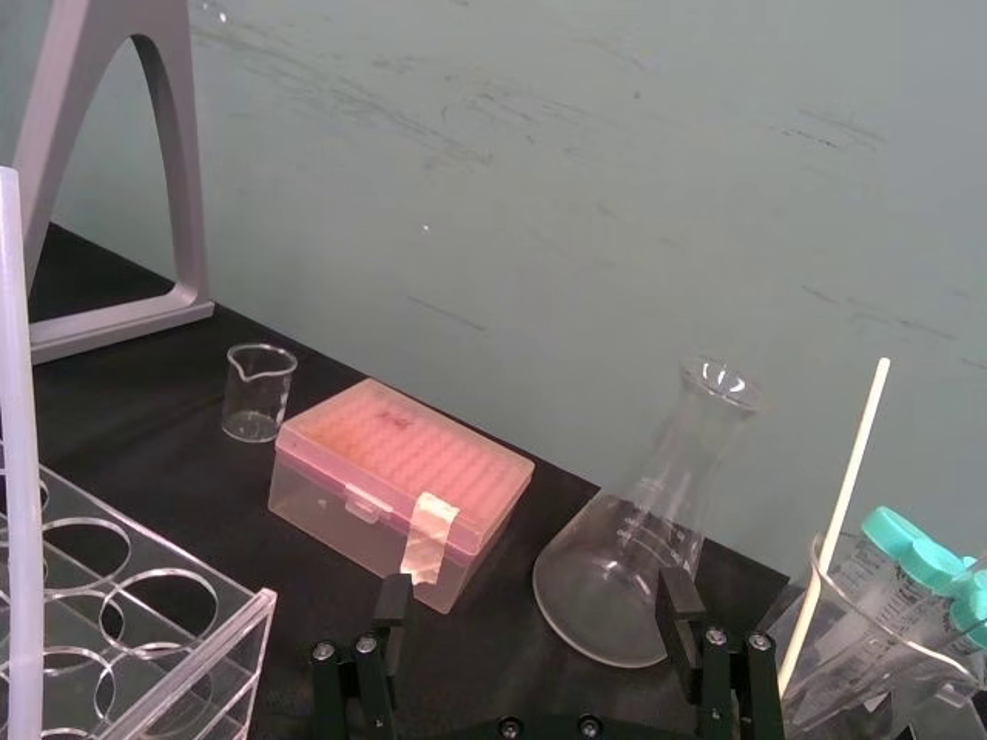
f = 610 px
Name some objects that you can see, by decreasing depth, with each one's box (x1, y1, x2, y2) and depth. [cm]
- small glass beaker: [222, 344, 298, 442]; 33.8 cm
- grey plastic stand: [14, 0, 213, 364]; 30.3 cm
- glass erlenmeyer flask: [534, 358, 760, 668]; 29.6 cm
- white stirring rod: [779, 358, 890, 697]; 29.5 cm
- pink pipette tip box: [268, 379, 534, 614]; 29.1 cm
- small glass beaker: [768, 533, 984, 740]; 26.2 cm

